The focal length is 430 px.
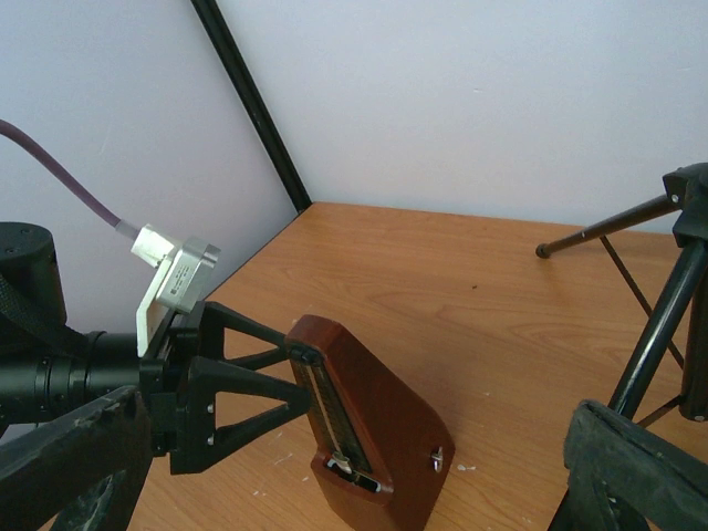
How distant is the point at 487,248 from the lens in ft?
1.983

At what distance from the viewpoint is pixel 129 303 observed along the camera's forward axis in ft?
2.463

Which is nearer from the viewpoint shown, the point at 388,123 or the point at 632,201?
the point at 632,201

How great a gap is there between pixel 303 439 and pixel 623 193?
0.467 metres

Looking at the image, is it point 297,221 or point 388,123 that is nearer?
point 388,123

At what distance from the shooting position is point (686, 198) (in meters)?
0.229

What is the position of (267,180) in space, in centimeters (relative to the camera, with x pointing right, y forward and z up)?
(-18.2, 91.3, 17.4)

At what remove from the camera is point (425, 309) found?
1.822ft

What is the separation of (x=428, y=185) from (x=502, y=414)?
0.401m

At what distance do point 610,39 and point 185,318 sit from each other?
1.537 ft

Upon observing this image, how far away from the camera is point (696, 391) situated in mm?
308

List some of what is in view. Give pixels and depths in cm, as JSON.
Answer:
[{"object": "metronome", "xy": [382, 431], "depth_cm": 31.4}]

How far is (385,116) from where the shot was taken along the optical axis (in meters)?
0.667

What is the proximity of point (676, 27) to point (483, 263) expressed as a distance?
0.312m

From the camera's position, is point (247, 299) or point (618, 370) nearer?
point (618, 370)

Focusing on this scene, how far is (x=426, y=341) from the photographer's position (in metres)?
0.514

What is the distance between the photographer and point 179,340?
28.5cm

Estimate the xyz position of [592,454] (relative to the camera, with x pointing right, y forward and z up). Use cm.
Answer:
(4.6, 8.3, -3.7)
